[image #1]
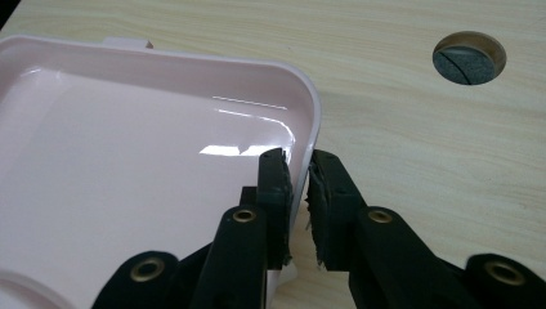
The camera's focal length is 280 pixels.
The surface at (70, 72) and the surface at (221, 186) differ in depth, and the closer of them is the surface at (221, 186).
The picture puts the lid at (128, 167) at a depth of 18.0 cm.
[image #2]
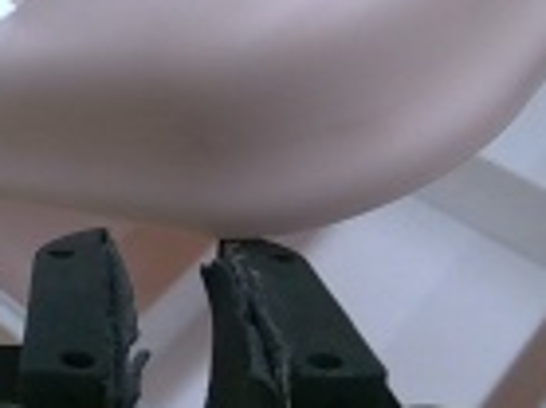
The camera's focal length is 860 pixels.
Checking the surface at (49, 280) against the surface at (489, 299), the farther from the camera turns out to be the surface at (489, 299).
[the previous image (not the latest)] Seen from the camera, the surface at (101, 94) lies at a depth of 20.0 cm.
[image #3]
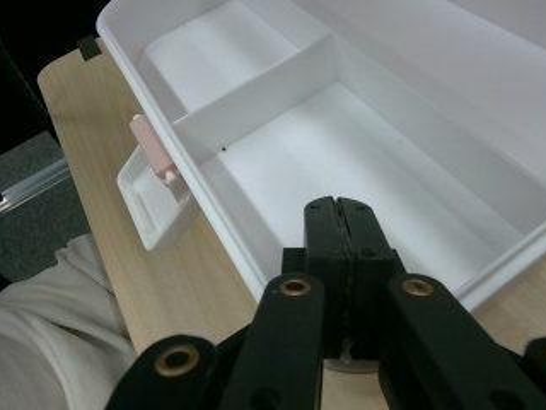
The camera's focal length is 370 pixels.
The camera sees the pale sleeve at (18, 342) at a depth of 28.8 cm.
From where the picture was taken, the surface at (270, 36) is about 19.5 cm away.
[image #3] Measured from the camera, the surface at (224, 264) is 25.1 cm away.
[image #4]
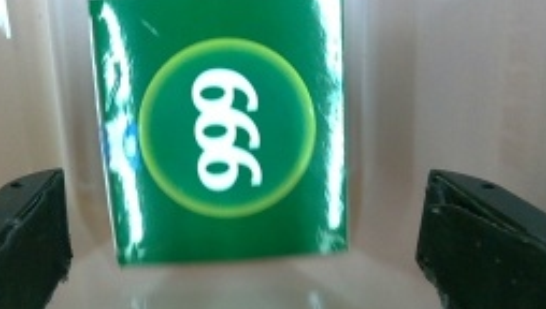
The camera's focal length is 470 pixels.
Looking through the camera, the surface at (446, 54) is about 22.9 cm away.
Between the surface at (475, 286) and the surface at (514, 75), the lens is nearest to the surface at (475, 286).
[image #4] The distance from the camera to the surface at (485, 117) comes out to 23.7 cm.
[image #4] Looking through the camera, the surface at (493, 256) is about 8.0 cm away.
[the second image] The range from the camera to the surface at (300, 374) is 7.7 cm.
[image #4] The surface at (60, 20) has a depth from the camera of 20.2 cm.
